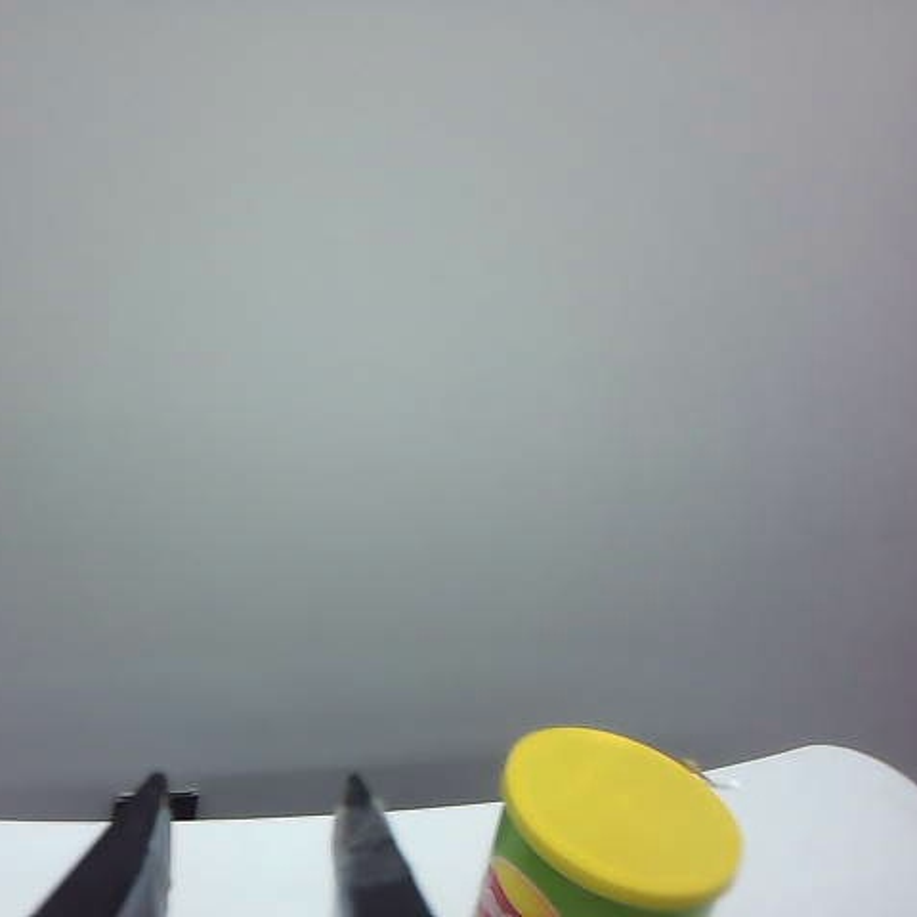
Laterally, the yellow lid at (x=618, y=816) lies away from the gripper tips by 8.9cm to the right.
The estimated depth of the yellow lid at (x=618, y=816) from the camera is 25.1cm.
In the camera picture, the jaws need to travel toward the yellow lid at (x=618, y=816) by going down.
